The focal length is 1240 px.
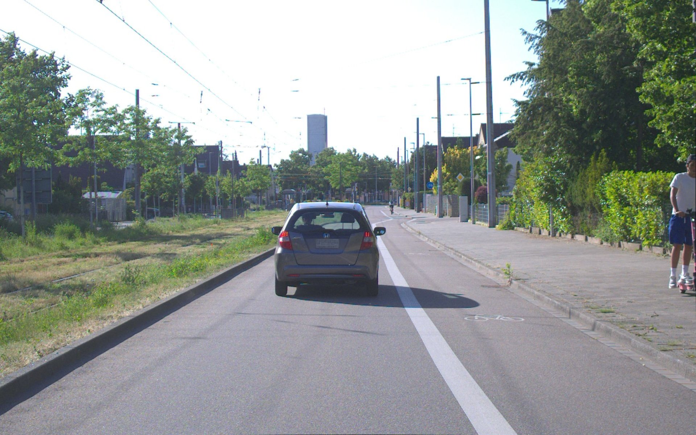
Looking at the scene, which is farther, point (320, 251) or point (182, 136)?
point (182, 136)

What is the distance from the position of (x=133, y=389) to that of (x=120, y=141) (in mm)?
42465

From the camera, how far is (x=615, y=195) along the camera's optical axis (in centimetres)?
3516

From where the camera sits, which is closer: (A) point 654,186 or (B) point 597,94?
(A) point 654,186

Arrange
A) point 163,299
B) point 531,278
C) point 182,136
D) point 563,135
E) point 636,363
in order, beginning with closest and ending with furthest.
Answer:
1. point 636,363
2. point 163,299
3. point 531,278
4. point 563,135
5. point 182,136

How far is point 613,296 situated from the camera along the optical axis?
17586mm

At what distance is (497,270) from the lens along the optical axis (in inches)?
1027

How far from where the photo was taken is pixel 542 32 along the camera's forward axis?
150 feet

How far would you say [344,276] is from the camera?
61.7 feet

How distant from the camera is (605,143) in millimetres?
38250

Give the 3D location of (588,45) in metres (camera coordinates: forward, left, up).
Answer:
(37.40, -7.32, 5.02)

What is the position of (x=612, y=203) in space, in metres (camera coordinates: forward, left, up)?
(36.07, -7.76, 0.28)

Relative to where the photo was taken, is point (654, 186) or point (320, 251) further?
point (654, 186)

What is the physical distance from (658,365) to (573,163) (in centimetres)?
2948

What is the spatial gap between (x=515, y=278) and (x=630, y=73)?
16821 mm

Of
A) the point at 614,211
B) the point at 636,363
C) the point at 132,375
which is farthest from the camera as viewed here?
the point at 614,211

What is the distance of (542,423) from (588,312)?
7.39 meters

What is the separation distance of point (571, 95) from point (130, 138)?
92.9 feet

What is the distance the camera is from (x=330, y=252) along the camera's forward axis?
61.8ft

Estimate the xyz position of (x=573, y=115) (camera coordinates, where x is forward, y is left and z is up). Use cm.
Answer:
(3872, -710, 304)

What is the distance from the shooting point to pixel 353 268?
61.9 ft

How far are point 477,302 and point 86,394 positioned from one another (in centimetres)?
958

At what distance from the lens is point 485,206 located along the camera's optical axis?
243 ft
